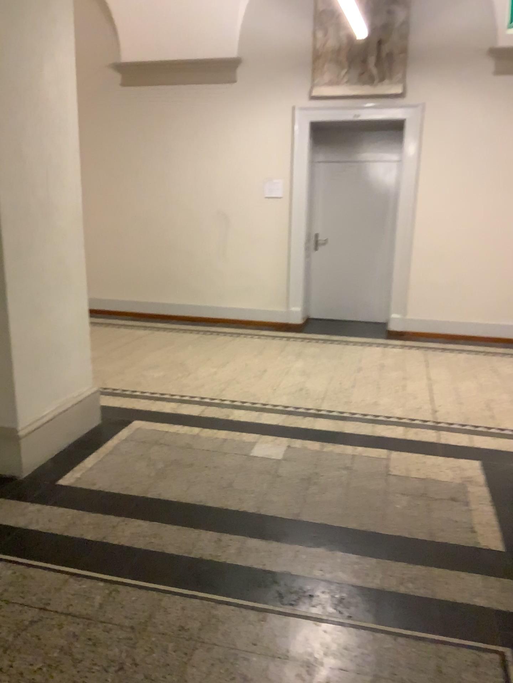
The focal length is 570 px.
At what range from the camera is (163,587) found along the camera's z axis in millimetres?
2203

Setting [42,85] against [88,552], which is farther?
[42,85]

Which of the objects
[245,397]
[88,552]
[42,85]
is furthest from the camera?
[245,397]

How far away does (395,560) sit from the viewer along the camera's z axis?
239 cm

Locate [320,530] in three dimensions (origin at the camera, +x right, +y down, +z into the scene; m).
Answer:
(0.30, 0.89, 2.59)

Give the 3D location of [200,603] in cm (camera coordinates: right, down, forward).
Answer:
(-20, 100, 212)

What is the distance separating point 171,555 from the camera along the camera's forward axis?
241 centimetres

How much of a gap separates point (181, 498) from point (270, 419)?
121cm

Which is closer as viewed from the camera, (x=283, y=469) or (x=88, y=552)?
(x=88, y=552)

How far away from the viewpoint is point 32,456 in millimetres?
3135

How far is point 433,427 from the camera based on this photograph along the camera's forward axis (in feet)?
12.5

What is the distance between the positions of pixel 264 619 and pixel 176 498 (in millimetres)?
936

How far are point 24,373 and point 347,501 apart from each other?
1809 millimetres

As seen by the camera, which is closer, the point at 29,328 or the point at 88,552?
the point at 88,552

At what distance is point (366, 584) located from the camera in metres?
2.24

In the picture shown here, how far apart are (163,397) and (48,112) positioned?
212 cm

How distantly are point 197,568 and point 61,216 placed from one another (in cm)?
209

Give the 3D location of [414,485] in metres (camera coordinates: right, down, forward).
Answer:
(0.84, 0.80, 3.02)

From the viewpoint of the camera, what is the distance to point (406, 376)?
15.9 feet

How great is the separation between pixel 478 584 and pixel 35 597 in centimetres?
170

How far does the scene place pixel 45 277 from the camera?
318cm

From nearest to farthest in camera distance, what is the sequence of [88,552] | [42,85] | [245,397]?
[88,552], [42,85], [245,397]

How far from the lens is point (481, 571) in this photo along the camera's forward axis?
7.63ft
